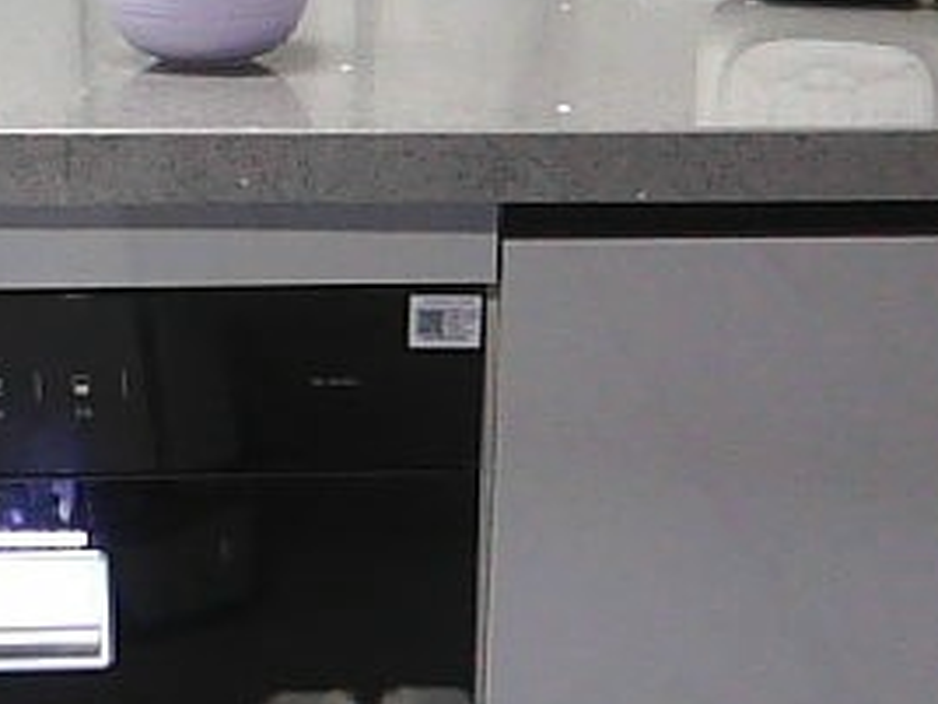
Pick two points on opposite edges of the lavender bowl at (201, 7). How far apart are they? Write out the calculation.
True size ~ 11.2 cm
Opposite edges: (110, 7), (302, 7)
Size in the image = 302 - 110 = 192 px
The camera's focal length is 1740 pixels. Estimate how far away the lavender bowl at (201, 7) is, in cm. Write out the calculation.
Depth = focal length * true size / size in the image = 1740 * 11.2 / 192 = 101.5 cm
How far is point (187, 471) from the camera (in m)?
0.980
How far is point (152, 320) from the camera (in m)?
0.946
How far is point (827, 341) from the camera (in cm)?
94.0
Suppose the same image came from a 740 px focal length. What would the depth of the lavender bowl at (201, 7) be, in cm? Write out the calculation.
Depth = focal length * true size / size in the image = 740 * 11.2 / 192 = 43.2 cm
